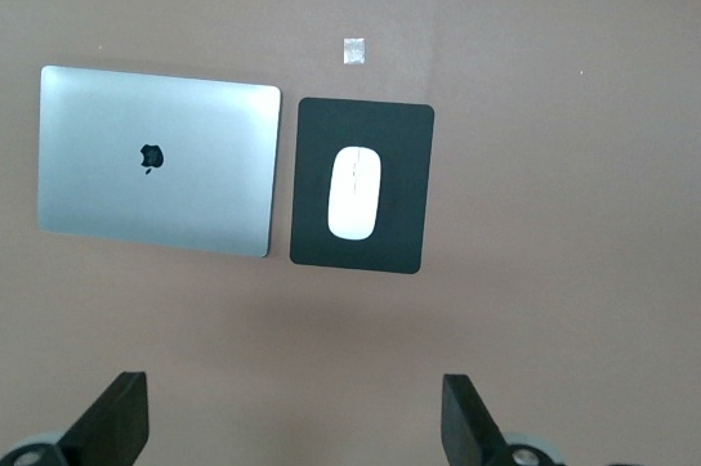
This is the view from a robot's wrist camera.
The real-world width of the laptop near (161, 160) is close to 8.2 inches.
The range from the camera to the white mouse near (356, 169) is 23.9 inches.
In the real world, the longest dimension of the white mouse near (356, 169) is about 4.5 inches.
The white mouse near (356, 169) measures 2.3 inches across.
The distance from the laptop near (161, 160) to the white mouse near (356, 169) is 9.5 inches.
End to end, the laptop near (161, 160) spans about 11.9 inches.
